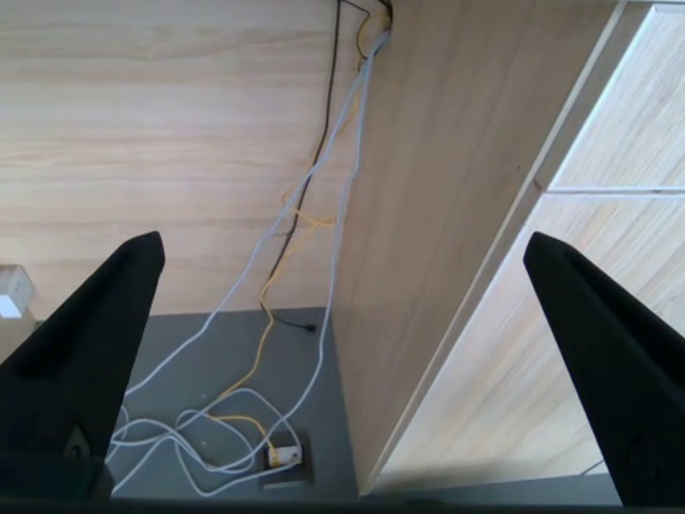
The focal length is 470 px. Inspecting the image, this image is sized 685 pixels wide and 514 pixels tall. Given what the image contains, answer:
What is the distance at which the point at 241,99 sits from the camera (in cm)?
81.1

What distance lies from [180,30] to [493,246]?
577 millimetres

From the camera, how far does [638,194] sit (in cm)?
37.9

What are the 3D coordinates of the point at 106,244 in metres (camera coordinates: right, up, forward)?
(-0.499, 0.022, 1.003)

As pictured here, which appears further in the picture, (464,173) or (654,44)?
(464,173)

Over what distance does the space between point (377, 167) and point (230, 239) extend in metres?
0.40

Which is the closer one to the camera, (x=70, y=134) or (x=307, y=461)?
(x=70, y=134)

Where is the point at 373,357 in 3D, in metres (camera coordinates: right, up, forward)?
(0.050, -0.176, 0.836)

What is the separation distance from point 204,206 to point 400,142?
455 mm

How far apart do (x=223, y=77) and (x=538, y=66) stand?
21.94 inches

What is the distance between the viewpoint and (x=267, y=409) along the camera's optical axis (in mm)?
1055

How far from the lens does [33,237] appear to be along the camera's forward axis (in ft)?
3.13

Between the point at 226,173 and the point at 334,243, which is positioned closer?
the point at 226,173

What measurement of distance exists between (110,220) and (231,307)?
0.36 m

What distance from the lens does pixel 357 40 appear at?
0.75 m

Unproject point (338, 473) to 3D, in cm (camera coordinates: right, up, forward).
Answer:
(-1.0, -45.0, 100.0)

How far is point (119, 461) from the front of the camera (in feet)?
3.22

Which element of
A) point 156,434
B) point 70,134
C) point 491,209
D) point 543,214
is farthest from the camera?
point 156,434

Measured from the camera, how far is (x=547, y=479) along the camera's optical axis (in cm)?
91.0

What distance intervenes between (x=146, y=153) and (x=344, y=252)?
0.43 metres

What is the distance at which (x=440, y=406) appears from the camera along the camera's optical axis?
62.6cm

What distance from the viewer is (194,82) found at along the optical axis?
78.2cm

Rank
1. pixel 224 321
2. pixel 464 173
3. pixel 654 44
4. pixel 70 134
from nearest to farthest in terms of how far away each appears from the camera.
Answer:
pixel 654 44, pixel 464 173, pixel 70 134, pixel 224 321
